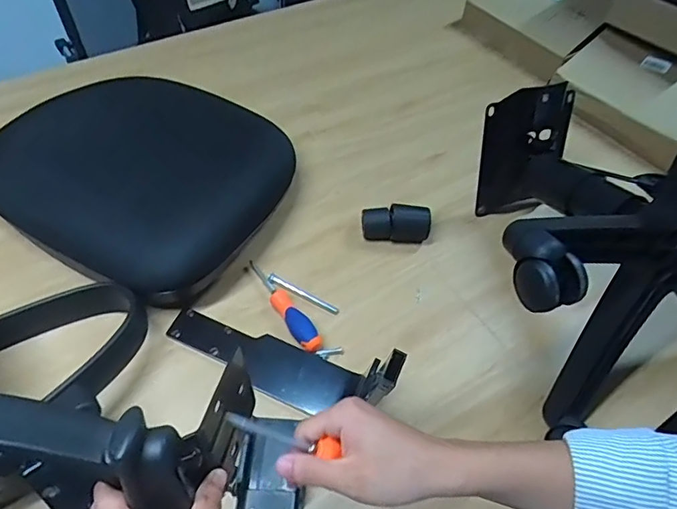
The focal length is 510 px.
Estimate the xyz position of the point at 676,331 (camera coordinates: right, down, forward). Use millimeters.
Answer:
(520, 118, 780)

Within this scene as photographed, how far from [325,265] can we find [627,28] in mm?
811

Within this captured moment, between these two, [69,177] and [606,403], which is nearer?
[606,403]

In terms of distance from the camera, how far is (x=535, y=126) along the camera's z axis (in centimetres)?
82.2

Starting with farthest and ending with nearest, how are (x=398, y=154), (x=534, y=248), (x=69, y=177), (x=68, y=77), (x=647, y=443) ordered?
(x=68, y=77)
(x=398, y=154)
(x=69, y=177)
(x=534, y=248)
(x=647, y=443)

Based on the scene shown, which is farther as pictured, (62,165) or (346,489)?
(62,165)

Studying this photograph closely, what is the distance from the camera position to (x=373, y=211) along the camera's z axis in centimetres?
83.6

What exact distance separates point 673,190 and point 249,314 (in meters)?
0.566

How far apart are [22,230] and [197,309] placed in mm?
307

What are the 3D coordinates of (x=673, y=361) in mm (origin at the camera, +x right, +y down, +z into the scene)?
(491, 157, 744)

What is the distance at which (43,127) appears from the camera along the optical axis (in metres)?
0.849

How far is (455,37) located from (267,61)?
1.633 feet

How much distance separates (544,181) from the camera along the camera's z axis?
82.0cm

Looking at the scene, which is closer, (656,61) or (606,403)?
(606,403)

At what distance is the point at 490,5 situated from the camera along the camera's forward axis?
1374 millimetres

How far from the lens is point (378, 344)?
74.0cm

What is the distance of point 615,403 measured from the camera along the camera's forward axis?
0.716m

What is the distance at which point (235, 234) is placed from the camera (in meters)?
0.887

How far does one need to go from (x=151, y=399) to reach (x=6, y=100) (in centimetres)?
72.5

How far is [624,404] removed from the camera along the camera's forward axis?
28.21 inches

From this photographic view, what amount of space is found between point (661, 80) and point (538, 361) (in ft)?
2.317

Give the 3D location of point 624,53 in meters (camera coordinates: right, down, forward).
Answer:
(0.614, -0.431, 1.088)

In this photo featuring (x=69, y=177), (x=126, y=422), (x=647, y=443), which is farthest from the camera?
(x=69, y=177)
